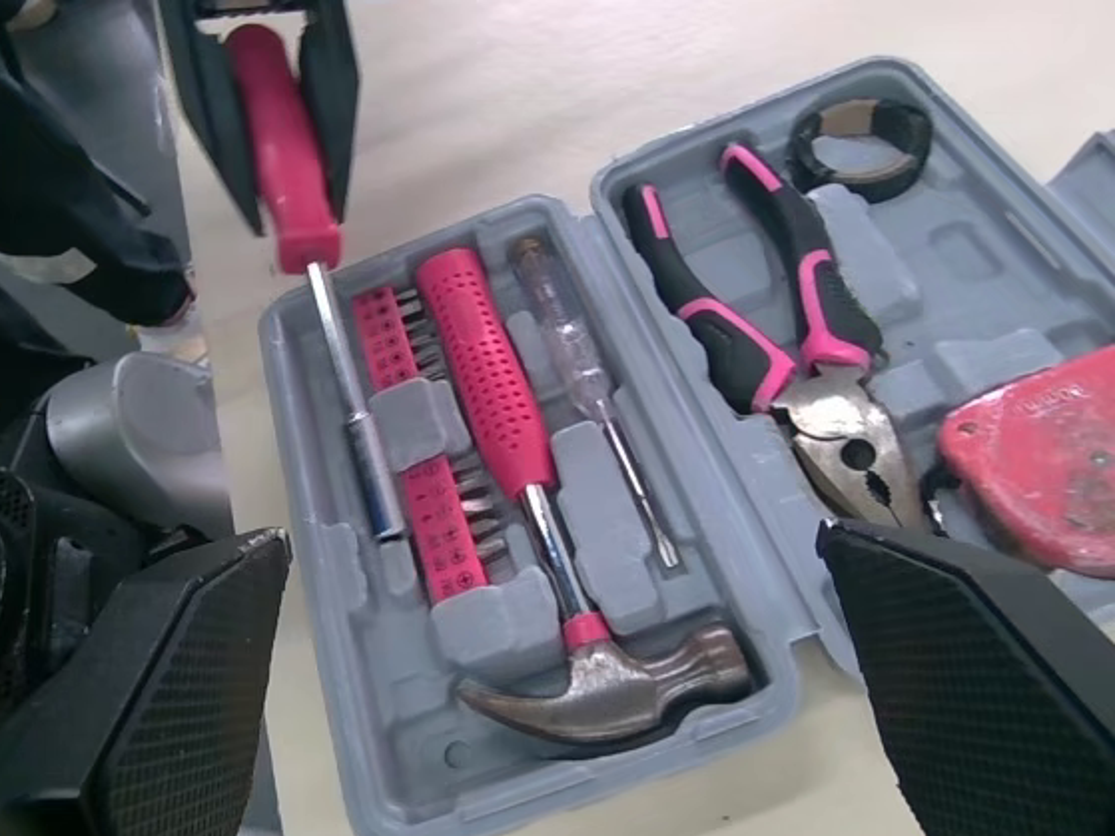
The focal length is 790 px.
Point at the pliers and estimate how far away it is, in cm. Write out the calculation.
Pixel: (810, 390)
Edges: (719, 390), (865, 312)
Apparent span = sqrt((865 - 719)**2 + (390 - 312)**2) = 166 px
Physical span ~ 4.9 cm
Distance = focal length * physical span / apparent span = 790 * 4.9 / 166 = 23.3 cm
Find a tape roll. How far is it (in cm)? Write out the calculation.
Pixel: (802, 146)
Edges: (793, 135), (926, 158)
Apparent span = sqrt((926 - 793)**2 + (158 - 135)**2) = 135 px
Physical span ~ 4.3 cm
Distance = focal length * physical span / apparent span = 790 * 4.3 / 135 = 25.2 cm
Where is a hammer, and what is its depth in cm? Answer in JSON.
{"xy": [505, 431], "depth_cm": 24.3}
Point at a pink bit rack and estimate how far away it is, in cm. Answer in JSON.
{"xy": [389, 328], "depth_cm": 27.8}
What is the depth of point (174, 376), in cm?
39.5
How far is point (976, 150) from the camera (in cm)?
25.2
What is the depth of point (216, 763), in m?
0.075
